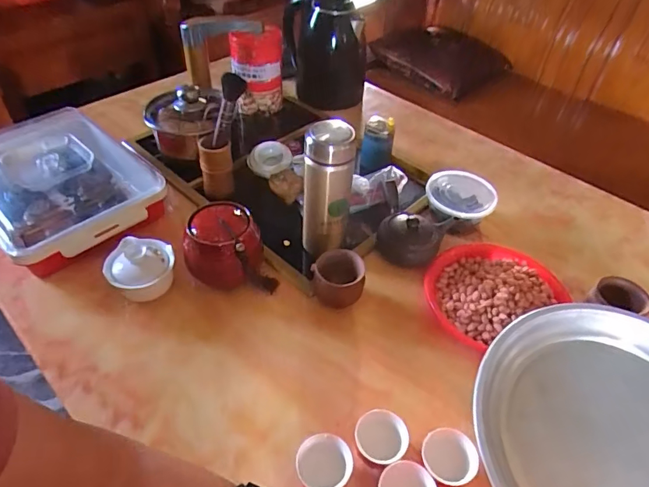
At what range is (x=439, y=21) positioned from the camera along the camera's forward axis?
1.62 metres

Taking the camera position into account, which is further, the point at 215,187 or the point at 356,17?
the point at 356,17

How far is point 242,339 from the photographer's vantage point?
0.60 m

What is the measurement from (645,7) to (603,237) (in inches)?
41.03

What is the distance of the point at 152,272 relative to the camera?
58.6 cm

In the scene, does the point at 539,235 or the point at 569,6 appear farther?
the point at 569,6

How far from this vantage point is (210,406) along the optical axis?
523mm

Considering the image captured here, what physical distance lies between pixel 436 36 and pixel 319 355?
1227 millimetres

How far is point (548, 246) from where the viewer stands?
0.74m

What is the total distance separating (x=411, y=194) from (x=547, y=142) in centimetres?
106.9

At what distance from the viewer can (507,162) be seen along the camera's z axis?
872 mm

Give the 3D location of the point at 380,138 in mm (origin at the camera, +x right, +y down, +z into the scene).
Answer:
(99, -184, 802)

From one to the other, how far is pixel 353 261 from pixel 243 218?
0.16 meters

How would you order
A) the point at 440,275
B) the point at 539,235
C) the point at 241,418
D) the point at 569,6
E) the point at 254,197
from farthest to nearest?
the point at 569,6 → the point at 254,197 → the point at 539,235 → the point at 440,275 → the point at 241,418

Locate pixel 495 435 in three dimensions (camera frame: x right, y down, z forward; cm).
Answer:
(18.4, 20.7, 49.2)

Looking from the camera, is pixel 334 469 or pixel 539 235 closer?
pixel 334 469

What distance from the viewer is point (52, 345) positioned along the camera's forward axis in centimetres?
56.8

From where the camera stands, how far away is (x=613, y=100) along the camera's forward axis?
147.5 centimetres

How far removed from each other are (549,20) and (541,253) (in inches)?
44.54

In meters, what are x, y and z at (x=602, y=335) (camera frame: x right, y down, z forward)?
(0.334, 0.111, 0.549)

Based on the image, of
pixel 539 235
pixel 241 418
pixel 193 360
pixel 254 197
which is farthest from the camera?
pixel 254 197

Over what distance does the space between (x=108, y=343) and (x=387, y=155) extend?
0.54m

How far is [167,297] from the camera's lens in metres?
0.63
